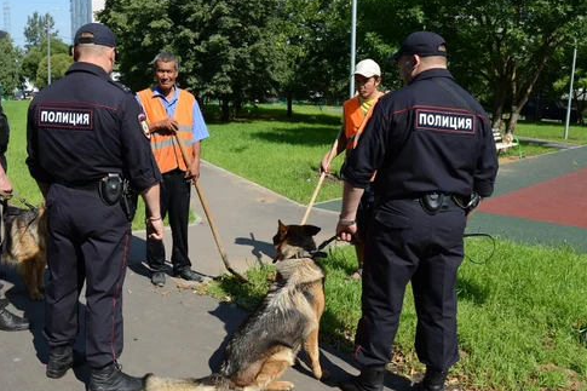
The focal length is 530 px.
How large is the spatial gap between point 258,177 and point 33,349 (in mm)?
7530

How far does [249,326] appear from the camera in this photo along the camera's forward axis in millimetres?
3348

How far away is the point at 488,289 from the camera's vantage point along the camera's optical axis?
16.3 feet

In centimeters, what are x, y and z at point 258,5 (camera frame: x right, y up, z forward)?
(-162, 875, 2411)

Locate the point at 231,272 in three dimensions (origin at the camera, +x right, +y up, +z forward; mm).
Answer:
(-596, -744, 5121)

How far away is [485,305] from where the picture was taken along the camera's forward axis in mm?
4670

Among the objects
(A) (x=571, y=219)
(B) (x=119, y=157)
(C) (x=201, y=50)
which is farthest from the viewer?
(C) (x=201, y=50)

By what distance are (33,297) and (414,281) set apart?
3.42 metres

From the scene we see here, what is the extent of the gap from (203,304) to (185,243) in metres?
0.79

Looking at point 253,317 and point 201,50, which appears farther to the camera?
point 201,50

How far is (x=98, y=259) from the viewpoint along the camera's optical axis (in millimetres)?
3111

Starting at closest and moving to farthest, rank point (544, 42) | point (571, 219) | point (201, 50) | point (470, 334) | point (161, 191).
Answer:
point (470, 334)
point (161, 191)
point (571, 219)
point (544, 42)
point (201, 50)

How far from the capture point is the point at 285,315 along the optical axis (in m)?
3.37

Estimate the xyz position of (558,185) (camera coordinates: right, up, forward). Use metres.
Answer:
(5.82, 0.22, 11.78)

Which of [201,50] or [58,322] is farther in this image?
[201,50]

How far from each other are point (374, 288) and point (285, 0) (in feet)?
101

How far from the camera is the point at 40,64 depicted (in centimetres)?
7538

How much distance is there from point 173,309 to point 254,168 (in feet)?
25.0

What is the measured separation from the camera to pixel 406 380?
11.9 feet

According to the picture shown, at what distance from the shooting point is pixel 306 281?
355 cm

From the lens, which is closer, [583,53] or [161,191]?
[161,191]

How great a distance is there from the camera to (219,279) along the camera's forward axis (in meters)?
5.30

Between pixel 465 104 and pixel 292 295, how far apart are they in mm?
1593
